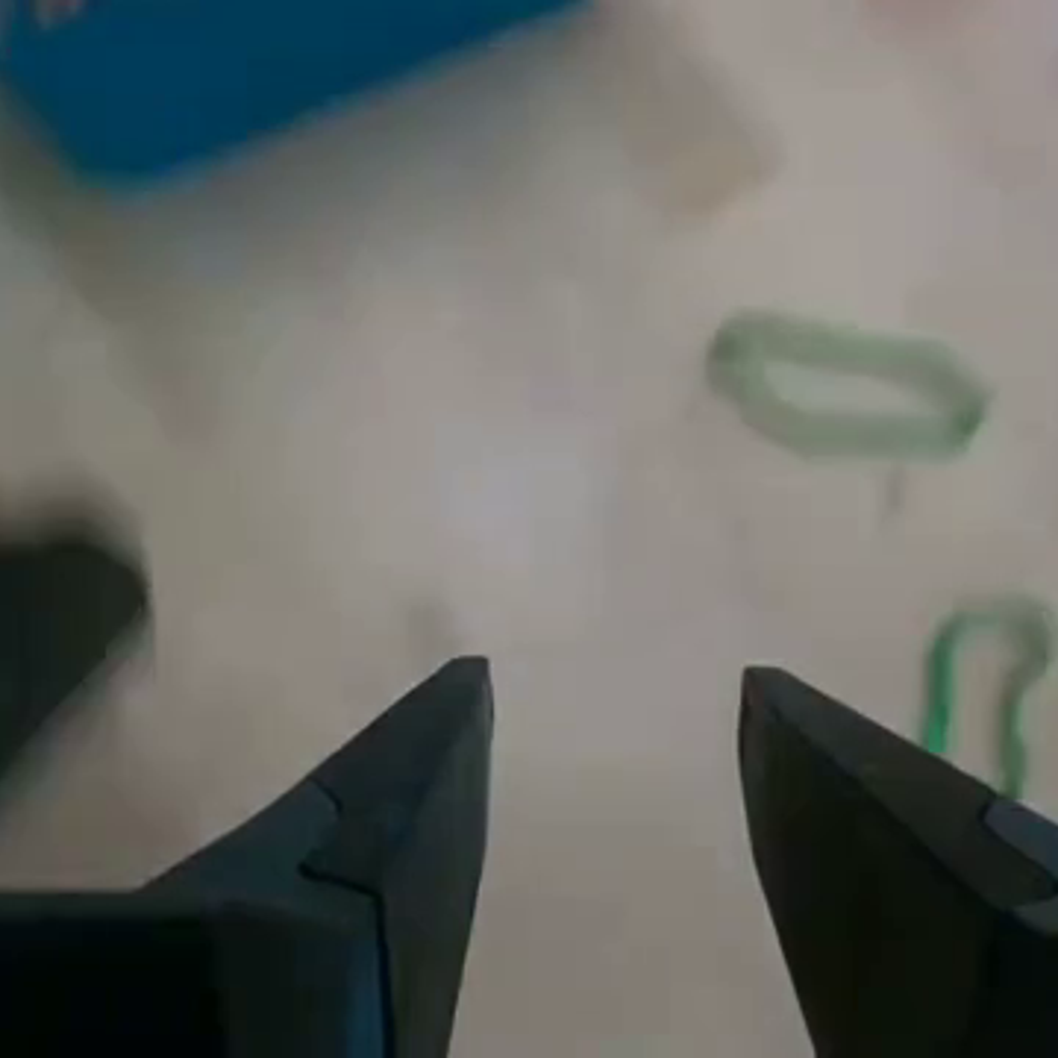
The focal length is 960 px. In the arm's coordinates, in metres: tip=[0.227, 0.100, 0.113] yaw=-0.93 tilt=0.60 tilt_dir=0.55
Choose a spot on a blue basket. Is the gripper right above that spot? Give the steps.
Blue basket: at (148, 77)
Spot straight below the gripper: (547, 737)
Gap right in the image ≈ -0.094 m
Gap up in the image ≈ 0.146 m
Image right, in the arm's axes = (cos(yaw), sin(yaw)) = (cos(-0.93), sin(-0.93)) = (0.598, -0.802)
Image up, in the arm's axes = (-sin(yaw), cos(yaw)) = (0.802, 0.598)
Move = gap right × image right + gap up × image up = -0.094 × (0.598, -0.802) + 0.146 × (0.802, 0.598) = (0.061, 0.163) m
Goal = tip + move = (0.227, 0.100) + (0.061, 0.163) = (0.288, 0.263) m
Length of the move = √(0.061² + 0.163²) = 0.174 m
Lined up (within 0.02 m)? 0.174 ≥ 0.02, so no
